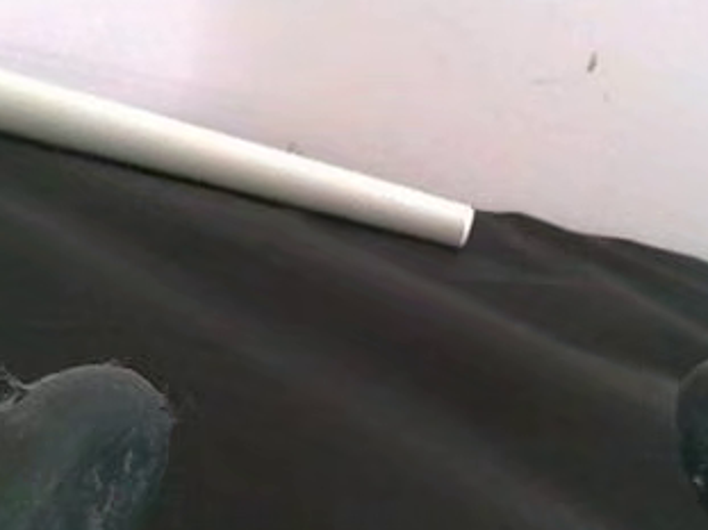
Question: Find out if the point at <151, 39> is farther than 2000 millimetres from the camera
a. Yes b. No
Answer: b

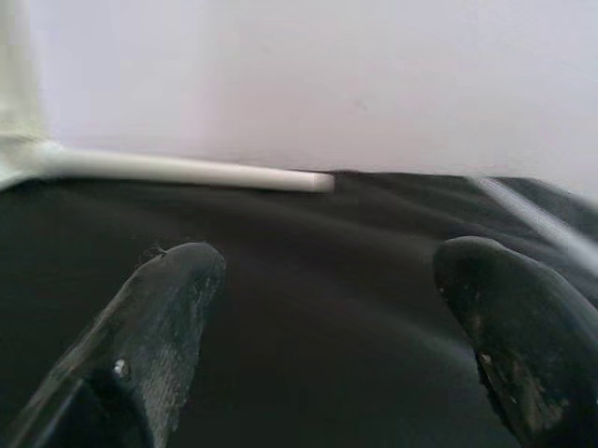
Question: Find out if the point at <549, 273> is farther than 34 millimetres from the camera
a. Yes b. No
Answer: a

